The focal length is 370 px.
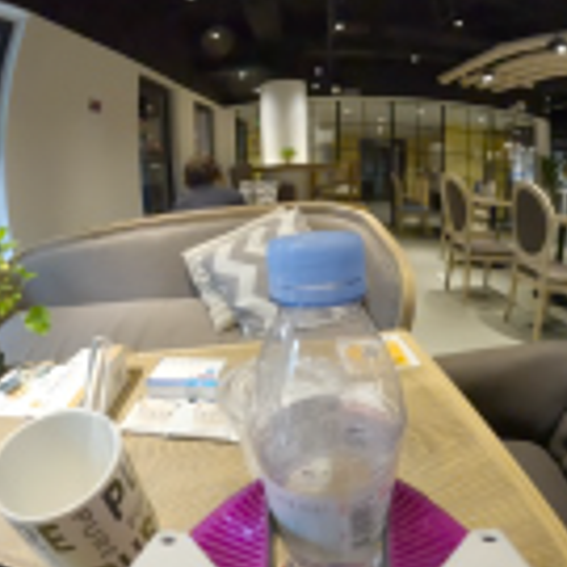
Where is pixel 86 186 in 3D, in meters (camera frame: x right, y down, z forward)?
(-1.489, -0.769, 2.392)

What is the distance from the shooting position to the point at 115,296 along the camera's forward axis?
4.750 ft

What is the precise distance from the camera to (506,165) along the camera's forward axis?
578.2 cm

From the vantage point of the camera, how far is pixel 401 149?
231.90 inches

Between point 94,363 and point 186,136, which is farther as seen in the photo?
point 186,136

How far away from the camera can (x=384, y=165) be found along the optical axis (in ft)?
19.71

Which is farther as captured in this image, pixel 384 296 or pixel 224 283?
pixel 224 283

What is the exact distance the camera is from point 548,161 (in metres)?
4.73

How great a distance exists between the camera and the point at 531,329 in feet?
7.01

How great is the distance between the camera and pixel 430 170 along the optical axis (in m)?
5.96

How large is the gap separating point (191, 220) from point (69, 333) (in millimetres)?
648

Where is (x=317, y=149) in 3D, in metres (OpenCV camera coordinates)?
(0.511, -2.311, 5.963)

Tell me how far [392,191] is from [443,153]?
3.913ft

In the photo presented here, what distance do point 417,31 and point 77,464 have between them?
5.02 meters

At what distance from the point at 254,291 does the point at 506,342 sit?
1.76m

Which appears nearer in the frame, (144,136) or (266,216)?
(266,216)

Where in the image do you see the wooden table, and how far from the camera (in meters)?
(489, 459), 0.270 meters

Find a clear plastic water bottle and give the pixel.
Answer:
(321, 417)

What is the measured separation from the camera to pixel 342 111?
576.2 centimetres

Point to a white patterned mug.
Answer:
(65, 493)
